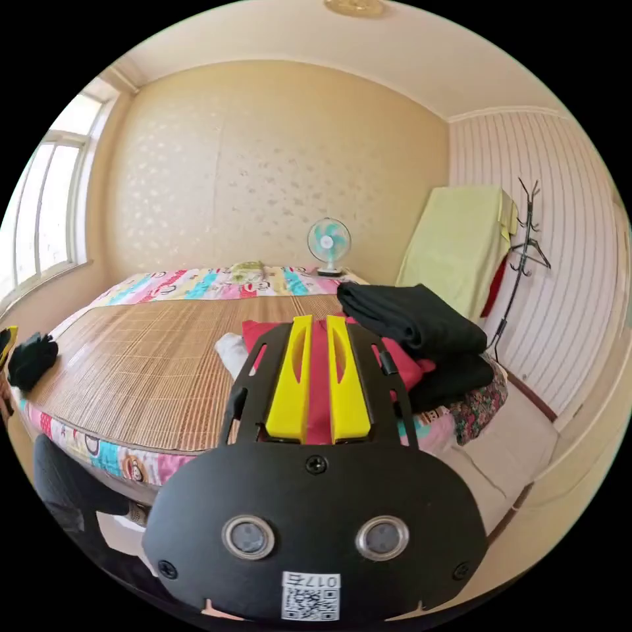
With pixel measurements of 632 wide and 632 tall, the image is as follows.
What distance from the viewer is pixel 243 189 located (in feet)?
3.809

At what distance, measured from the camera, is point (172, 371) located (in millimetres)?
382

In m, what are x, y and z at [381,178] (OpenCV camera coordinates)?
(0.609, -1.310, 1.331)

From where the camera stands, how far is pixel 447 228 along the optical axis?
4.140 feet

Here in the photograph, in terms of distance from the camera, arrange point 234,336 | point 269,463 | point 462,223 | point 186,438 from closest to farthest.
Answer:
point 269,463 < point 186,438 < point 234,336 < point 462,223

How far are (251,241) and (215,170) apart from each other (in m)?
0.681

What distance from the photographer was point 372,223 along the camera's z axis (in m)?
1.509

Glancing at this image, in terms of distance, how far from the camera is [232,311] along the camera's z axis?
725mm

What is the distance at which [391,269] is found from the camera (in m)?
1.751

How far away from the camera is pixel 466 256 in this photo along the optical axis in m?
1.107

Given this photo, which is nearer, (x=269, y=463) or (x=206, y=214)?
(x=269, y=463)

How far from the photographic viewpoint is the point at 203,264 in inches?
51.34

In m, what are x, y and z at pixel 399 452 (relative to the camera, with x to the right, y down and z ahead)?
(0.026, 0.041, 0.046)

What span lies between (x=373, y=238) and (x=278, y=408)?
1804 millimetres

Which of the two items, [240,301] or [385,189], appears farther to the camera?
[385,189]

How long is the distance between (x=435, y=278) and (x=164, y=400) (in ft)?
6.064

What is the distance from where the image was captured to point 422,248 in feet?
4.999

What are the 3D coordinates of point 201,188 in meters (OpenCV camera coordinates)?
(-0.889, -1.039, 1.056)

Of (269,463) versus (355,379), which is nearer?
(269,463)

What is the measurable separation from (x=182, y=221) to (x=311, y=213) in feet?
3.481

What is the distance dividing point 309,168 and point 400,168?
0.903m

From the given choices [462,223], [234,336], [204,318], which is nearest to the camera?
[234,336]

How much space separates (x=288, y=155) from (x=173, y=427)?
1.752 meters
